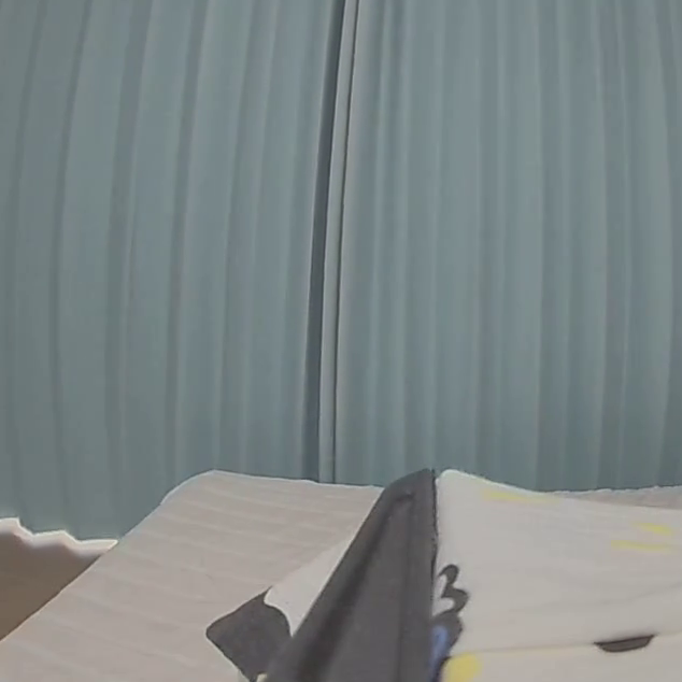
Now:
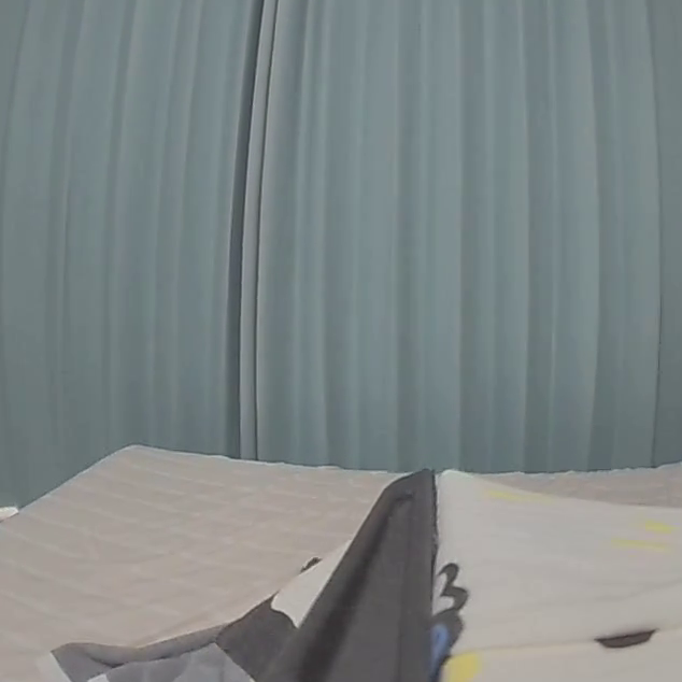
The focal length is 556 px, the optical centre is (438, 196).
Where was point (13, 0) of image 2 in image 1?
[71, 5]
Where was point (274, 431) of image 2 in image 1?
[351, 452]
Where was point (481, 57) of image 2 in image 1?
[558, 79]
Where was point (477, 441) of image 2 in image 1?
[552, 458]
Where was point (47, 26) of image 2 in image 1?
[110, 33]
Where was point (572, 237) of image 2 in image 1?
[646, 257]
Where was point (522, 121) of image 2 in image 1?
[598, 142]
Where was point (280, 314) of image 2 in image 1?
[360, 334]
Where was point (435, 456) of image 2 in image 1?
[511, 474]
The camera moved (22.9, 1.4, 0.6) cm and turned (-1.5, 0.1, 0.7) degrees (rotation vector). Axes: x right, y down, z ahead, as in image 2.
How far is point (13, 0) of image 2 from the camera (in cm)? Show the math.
In image 1: (71, 5)
Lens distortion: too large to triangulate
Estimated depth: about 154.1 cm
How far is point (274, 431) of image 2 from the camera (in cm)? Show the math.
In image 1: (351, 452)
Lens distortion: too large to triangulate
Estimated depth: about 145.2 cm
